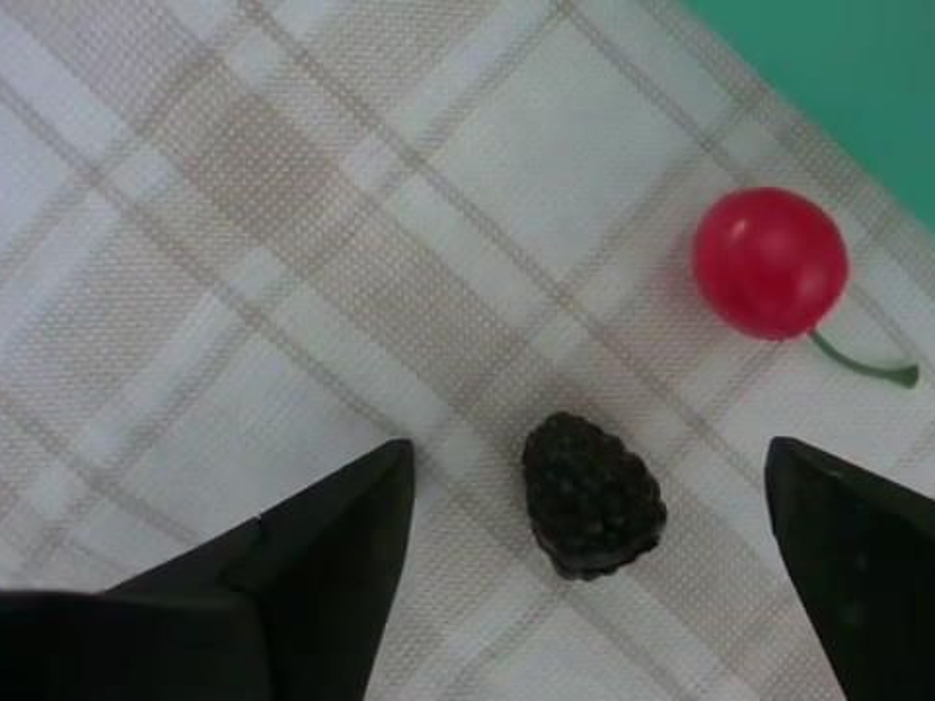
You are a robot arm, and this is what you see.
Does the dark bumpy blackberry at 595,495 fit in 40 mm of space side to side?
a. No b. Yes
b. Yes
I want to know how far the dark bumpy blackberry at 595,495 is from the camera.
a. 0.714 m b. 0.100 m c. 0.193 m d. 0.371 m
b. 0.100 m
